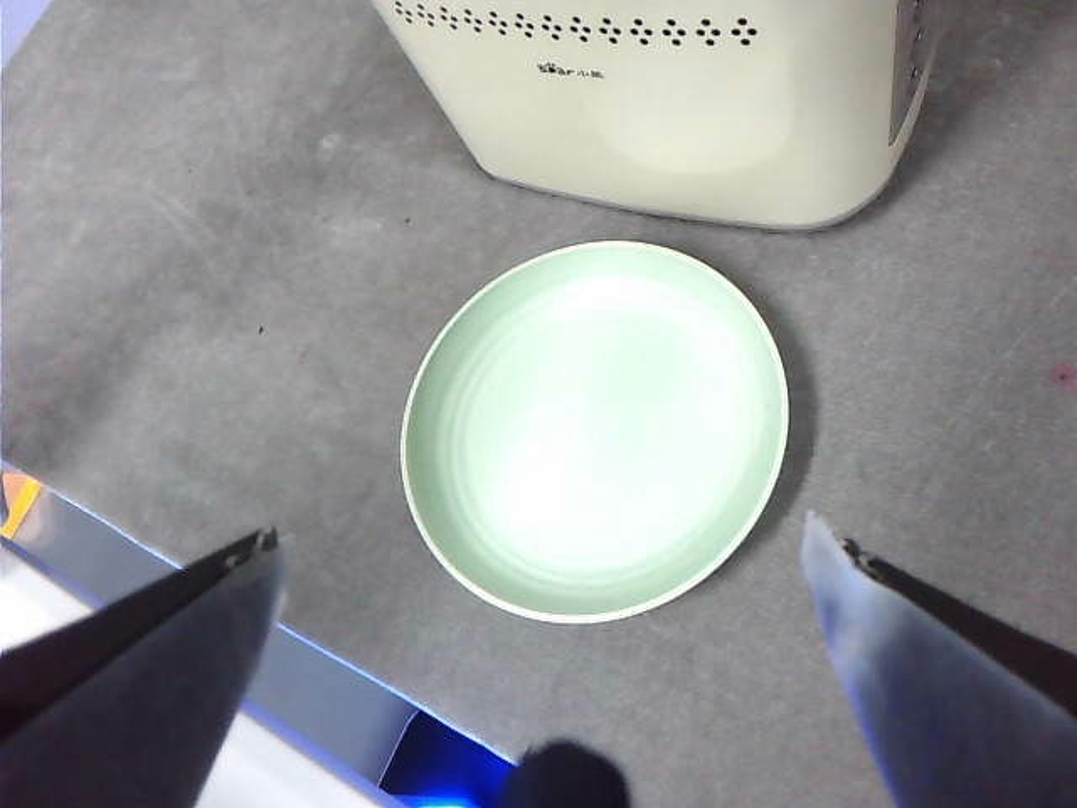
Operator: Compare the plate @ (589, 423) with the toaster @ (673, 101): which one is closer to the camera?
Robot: toaster
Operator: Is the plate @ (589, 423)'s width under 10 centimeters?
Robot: no
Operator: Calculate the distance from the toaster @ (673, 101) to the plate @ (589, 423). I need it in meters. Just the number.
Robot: 0.161
